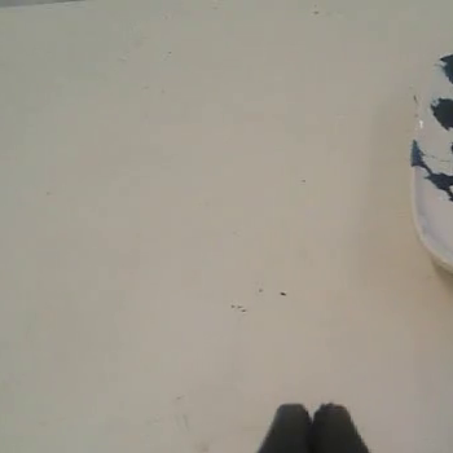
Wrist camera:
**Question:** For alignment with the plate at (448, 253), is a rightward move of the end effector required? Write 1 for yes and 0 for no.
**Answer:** 1

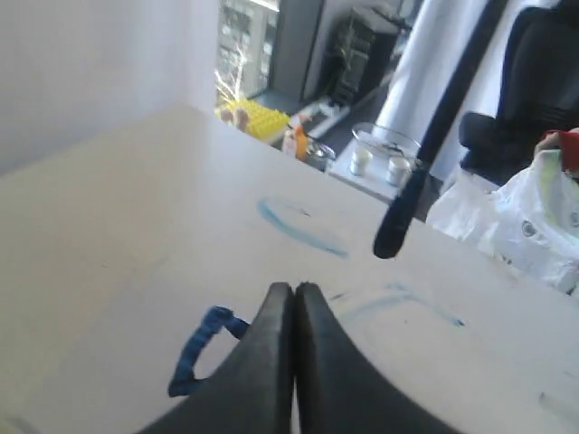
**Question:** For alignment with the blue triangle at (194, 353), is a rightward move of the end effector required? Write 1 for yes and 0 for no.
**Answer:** 0

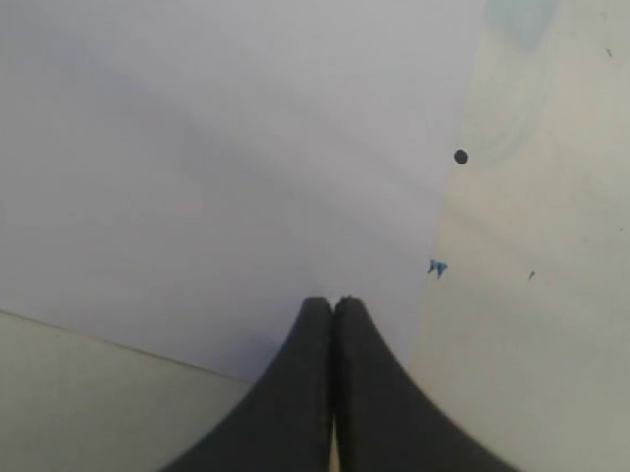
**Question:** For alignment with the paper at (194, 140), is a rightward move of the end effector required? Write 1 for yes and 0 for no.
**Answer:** 0

